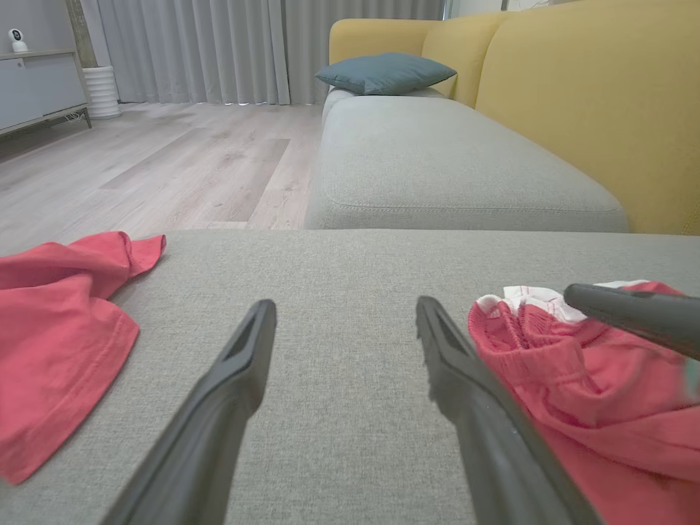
The spot at [174, 157]: how much farther than the spot at [112, 410]?
a: 660 mm b: 1071 mm c: 1736 mm

c: 1736 mm

How far away does the spot at [450, 140] sit from the point where this was shot?
a: 2947 mm b: 5608 mm c: 814 mm d: 1549 mm

c: 814 mm

What's the difference between how far the spot at [0, 196] is and how far the spot at [344, 168] is from the camera?
a: 762 mm b: 534 mm c: 1088 mm

a: 762 mm

Would you say the spot at [104, 448] sits under 80 mm away from the camera?
a: Yes b: No

b: No

does the camera sit more than 3000 mm from the spot at [6, 211]
a: No b: Yes

a: No

